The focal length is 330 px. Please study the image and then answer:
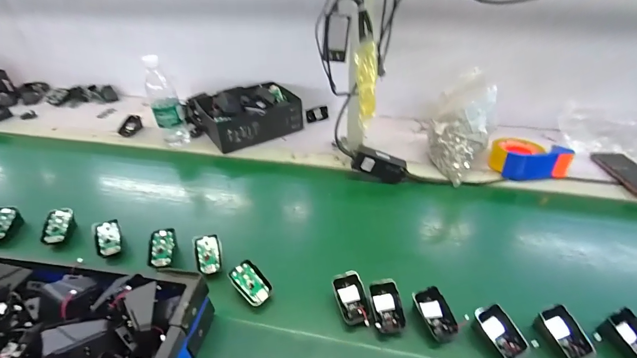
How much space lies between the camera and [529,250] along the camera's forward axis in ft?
2.681

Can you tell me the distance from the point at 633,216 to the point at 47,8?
169.9 cm

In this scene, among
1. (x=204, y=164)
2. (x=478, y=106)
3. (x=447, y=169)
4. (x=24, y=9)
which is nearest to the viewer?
(x=478, y=106)

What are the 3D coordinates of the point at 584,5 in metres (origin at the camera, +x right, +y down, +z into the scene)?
(0.615, -0.400, 0.754)

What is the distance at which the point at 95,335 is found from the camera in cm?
38.2

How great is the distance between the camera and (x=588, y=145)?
81.2 cm

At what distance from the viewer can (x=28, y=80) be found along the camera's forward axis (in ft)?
3.934

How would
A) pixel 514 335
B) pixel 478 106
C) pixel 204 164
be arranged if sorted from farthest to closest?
pixel 204 164
pixel 478 106
pixel 514 335

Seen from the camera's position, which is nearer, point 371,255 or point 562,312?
point 562,312

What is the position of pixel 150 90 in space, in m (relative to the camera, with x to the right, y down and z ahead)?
(-0.403, -0.212, 0.782)

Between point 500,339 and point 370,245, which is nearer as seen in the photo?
point 500,339

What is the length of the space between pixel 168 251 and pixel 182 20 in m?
0.796

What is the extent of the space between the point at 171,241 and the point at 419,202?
610 mm

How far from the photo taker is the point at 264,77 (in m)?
1.099

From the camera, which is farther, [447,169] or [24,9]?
[24,9]

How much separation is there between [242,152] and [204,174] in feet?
0.741

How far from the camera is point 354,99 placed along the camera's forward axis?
68.5 cm

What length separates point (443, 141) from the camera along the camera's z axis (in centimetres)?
72.9

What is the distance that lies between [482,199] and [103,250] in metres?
0.814

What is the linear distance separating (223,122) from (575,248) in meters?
0.874

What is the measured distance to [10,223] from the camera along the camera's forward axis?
0.633m

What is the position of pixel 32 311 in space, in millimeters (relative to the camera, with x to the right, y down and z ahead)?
(-374, 174, 426)

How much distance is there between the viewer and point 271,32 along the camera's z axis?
103.9cm
